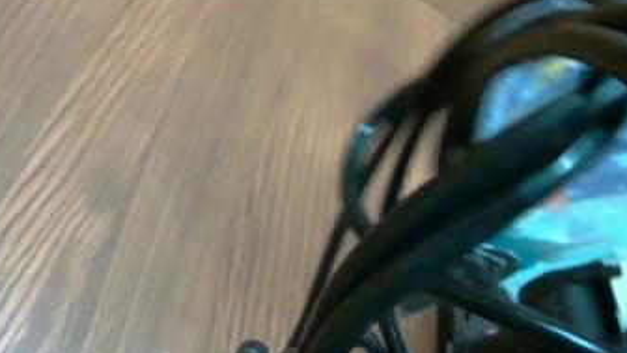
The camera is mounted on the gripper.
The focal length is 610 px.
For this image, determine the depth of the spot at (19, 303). The spot at (19, 303) sits 37.0 cm from the camera.
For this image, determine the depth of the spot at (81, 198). The spot at (81, 198) sits 42.7 cm from the camera.
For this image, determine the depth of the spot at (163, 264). The spot at (163, 264) sits 43.5 cm from the camera.
